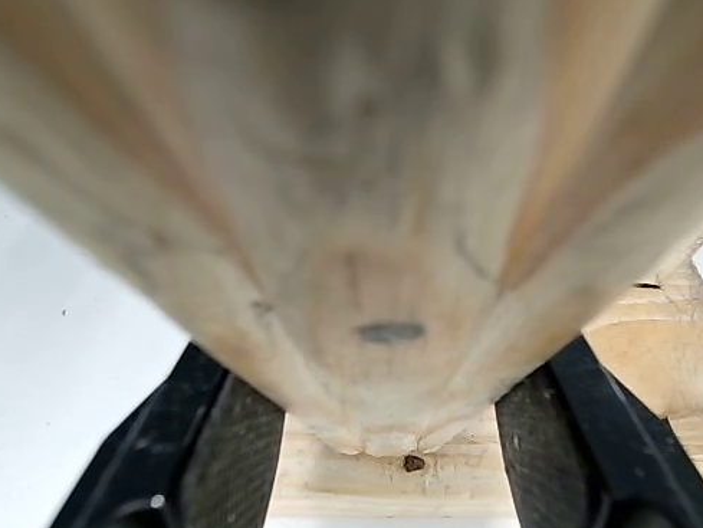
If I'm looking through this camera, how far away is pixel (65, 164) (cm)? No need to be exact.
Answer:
It's 4 cm away.
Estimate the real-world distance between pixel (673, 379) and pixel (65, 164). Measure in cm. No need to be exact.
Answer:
Straight line: 22 cm.
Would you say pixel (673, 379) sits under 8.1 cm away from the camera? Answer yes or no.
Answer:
No
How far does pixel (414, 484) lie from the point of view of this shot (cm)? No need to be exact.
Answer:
The camera is 15 cm from pixel (414, 484).
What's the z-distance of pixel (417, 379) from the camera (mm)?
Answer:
That's 65 mm.
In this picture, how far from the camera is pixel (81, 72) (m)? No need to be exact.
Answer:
It's roughly 0.04 m from the lens.
